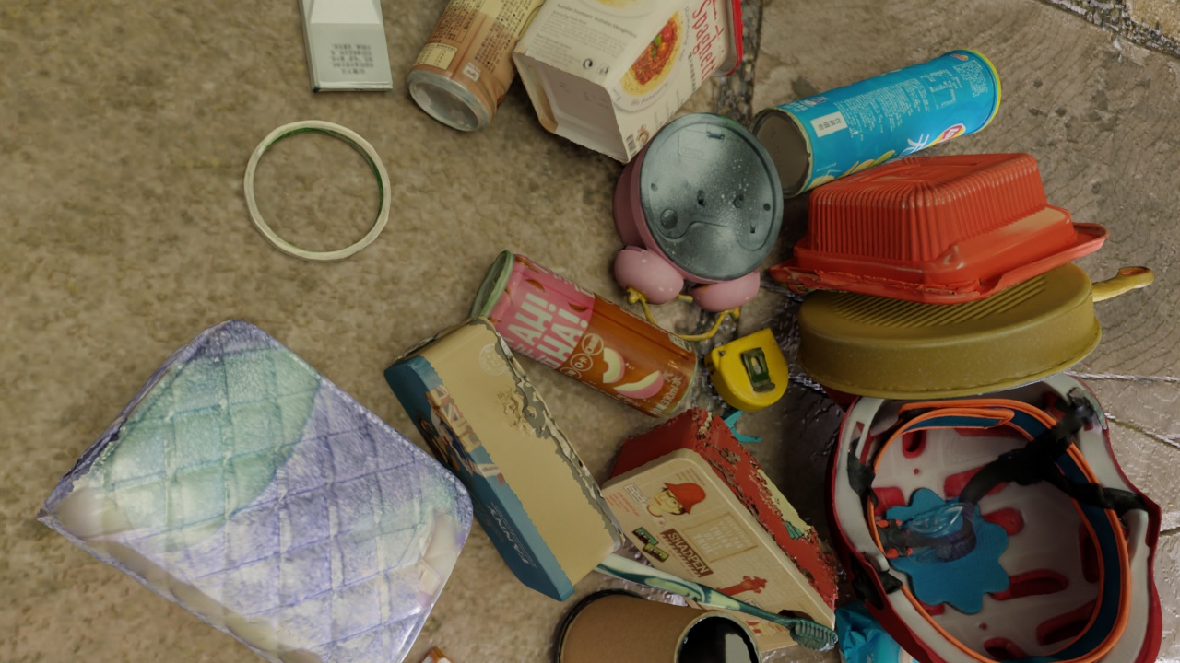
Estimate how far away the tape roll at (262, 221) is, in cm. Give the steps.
Endpoints: (243, 190), (391, 190)
Actual span ≈ 9.1 cm
Span in the image = 391 - 243 = 148 px
Focal length ≈ 850 px
Distance = focal length · actual span / span in the image = 850 · 9.1 / 148 = 52.3 cm
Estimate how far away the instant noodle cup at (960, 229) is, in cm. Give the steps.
Endpoints: (794, 246), (1108, 231)
Actual span ≈ 22.4 cm
Span in the image = √((1108 - 794)² + (246 - 231)²) = 314 px
Distance = focal length · actual span / span in the image = 850 · 22.4 / 314 = 60.6 cm
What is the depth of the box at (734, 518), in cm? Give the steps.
Endpoints: (658, 424), (830, 628)
Actual span ≈ 18.2 cm
Span in the image = √((830 - 658)² + (628 - 424)²) = 267 px
Distance = focal length · actual span / span in the image = 850 · 18.2 / 267 = 57.9 cm
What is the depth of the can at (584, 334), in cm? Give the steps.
Endpoints: (481, 284), (686, 392)
Actual span ≈ 15.2 cm
Span in the image = √((686 - 481)² + (392 - 284)²) = 232 px
Distance = focal length · actual span / span in the image = 850 · 15.2 / 232 = 55.7 cm
